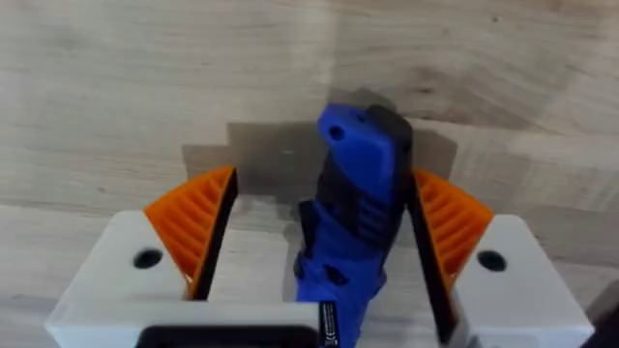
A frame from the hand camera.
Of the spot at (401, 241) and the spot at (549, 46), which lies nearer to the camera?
The spot at (549, 46)
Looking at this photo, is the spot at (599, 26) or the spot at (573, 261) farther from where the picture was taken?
The spot at (573, 261)
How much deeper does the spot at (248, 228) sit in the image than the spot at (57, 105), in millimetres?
40 mm
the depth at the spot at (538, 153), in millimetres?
179 mm
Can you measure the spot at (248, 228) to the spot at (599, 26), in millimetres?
194 mm
